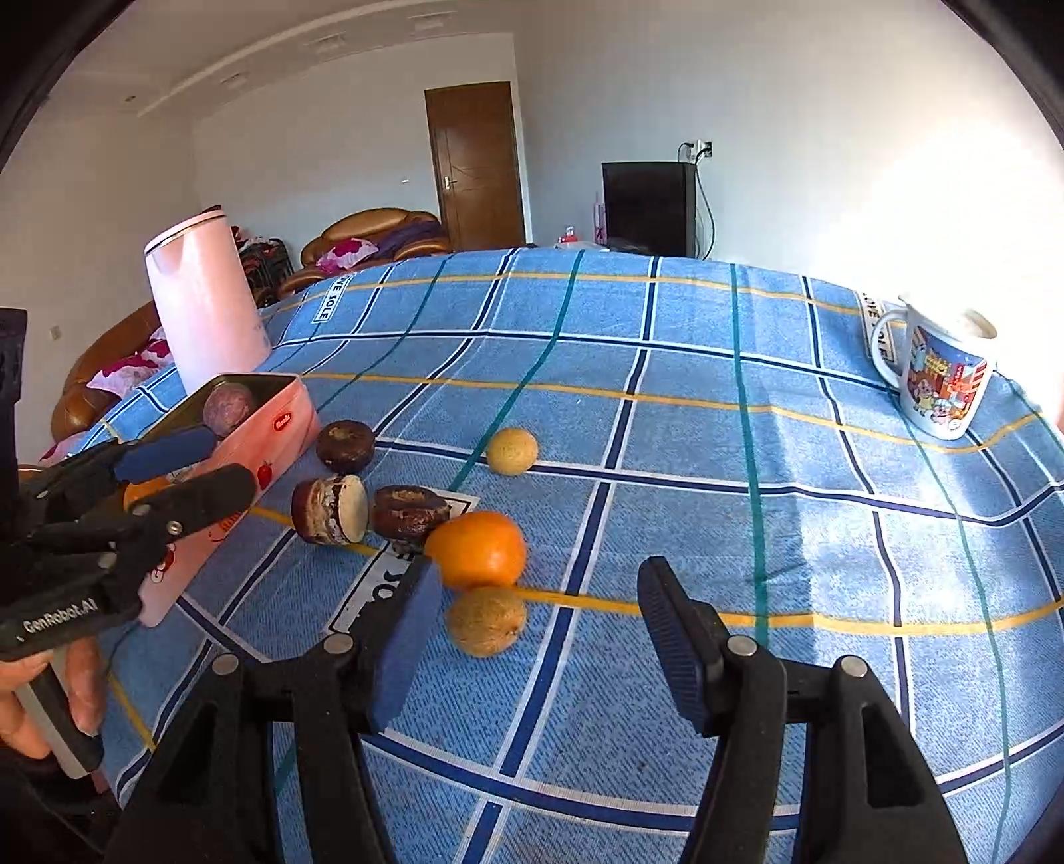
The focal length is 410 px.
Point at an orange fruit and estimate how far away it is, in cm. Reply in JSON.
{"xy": [478, 547], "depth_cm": 15.0}
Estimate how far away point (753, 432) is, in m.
0.226
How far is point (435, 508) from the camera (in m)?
0.176
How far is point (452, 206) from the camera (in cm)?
364.8
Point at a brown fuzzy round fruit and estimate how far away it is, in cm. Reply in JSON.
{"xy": [485, 619], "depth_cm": 13.2}
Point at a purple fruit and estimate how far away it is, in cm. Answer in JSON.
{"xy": [231, 403], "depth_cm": 25.3}
